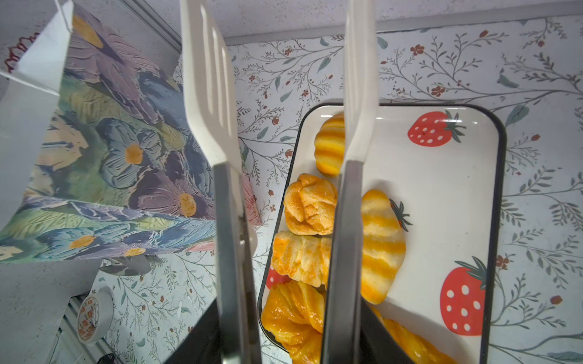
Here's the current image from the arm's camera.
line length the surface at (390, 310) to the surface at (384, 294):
2.9 cm
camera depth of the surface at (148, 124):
21.5 cm
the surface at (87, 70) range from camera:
17.5 cm
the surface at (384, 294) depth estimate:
24.5 cm
